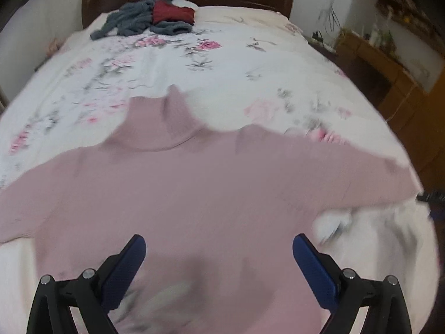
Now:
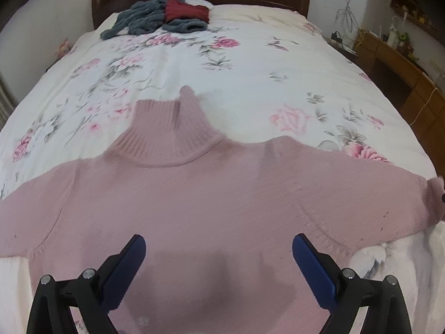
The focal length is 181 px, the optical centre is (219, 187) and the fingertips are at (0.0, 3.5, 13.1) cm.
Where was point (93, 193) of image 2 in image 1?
[94, 175]
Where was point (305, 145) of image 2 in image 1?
[272, 132]
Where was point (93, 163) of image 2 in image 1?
[93, 150]
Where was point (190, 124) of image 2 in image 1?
[176, 116]
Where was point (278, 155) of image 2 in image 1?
[249, 140]
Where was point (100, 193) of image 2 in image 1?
[100, 174]
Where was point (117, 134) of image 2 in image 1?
[114, 126]
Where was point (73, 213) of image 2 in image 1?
[76, 193]
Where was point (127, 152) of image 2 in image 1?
[123, 140]
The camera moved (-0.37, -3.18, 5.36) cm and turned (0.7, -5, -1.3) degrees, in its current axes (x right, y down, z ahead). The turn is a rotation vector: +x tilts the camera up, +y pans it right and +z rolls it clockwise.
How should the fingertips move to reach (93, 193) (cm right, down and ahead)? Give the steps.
Match in image 1: (94, 175)
Lens distortion: noticeable, but triangulation still works here
Without the rotation = (94, 175) rotated by (-0.7, 5, 1.3) degrees = (116, 175)
Parallax in x = 116 - 93 = 23 px
Pixels from centre = 116 - 219 = -103 px
Depth = (focal length * move right - pixels from centre * move ahead) / parallax = (181 * (-0.37) - (-103) * 5.36) / 23 = (-66.97 - (-552.08)) / 23 = 485.11 / 23 = 21.1 cm
Right of the camera ≈ -17.9 cm
Down from the camera ≈ 0.9 cm
Offset = (right, down, depth) - fingertips = (-17.9, 0.9, 21.1) - (0.0, 3.5, 13.1) = (-17.9, -2.6, 8.0) cm
Would closing now pinch that exact spot? no
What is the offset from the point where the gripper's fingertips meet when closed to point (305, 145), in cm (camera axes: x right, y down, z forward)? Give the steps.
Match in image 1: (272, 132)
Lens distortion: too large to triangulate
Depth by eye ≈ 24.4 cm
Right of the camera ≈ 12.8 cm
Down from the camera ≈ -6.2 cm
Offset = (right, down, depth) - fingertips = (12.8, -6.2, 24.4) - (0.0, 3.5, 13.1) = (12.8, -9.7, 11.3) cm
Would closing now pinch that exact spot? no
